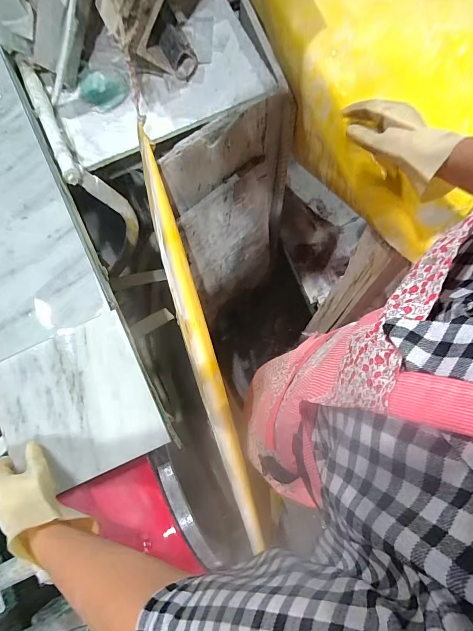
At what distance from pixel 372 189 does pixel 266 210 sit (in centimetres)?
39.2

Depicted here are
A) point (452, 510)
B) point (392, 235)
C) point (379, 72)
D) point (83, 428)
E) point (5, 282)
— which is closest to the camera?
point (452, 510)

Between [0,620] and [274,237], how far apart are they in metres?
1.33

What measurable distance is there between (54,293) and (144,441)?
0.850 ft

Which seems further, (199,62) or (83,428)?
(199,62)

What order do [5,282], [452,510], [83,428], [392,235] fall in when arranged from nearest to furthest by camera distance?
[452,510] → [83,428] → [5,282] → [392,235]

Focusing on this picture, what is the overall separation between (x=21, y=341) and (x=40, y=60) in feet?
1.81

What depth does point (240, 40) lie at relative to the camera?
31.64 inches

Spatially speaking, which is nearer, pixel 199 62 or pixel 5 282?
pixel 5 282

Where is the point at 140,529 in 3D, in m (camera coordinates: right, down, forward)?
(-0.125, 0.280, 0.386)

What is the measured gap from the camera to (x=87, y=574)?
23.5cm

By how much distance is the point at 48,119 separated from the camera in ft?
2.16

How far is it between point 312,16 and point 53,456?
920 millimetres

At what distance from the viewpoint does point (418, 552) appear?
123 mm

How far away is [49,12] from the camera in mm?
675

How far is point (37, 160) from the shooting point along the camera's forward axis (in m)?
0.59

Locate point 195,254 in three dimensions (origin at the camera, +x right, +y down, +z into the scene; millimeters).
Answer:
(-103, -124, 862)

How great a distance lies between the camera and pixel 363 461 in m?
0.18

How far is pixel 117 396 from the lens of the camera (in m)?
0.44

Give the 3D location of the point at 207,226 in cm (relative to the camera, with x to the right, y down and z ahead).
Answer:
(-6.9, -18.0, 82.9)

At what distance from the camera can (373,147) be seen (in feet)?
1.75

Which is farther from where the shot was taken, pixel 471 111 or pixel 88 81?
pixel 88 81

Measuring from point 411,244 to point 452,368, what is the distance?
0.44 m
